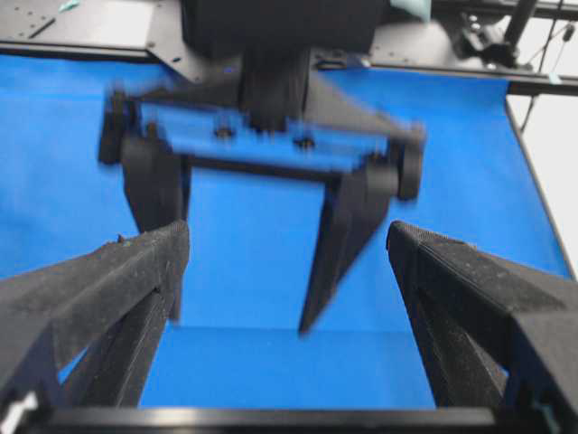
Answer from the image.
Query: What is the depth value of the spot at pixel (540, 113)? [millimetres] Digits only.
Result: 654
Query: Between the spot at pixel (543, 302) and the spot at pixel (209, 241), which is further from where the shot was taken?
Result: spot at pixel (209, 241)
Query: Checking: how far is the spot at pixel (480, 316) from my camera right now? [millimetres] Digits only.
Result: 101
